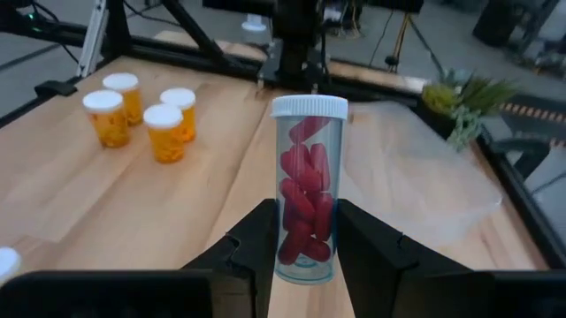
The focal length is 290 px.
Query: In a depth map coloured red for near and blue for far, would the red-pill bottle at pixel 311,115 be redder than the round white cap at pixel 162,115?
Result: yes
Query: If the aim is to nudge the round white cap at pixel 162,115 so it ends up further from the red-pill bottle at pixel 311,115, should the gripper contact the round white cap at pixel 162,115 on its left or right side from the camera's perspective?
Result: right
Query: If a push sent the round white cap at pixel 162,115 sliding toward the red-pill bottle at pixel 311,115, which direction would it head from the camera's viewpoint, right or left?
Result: right
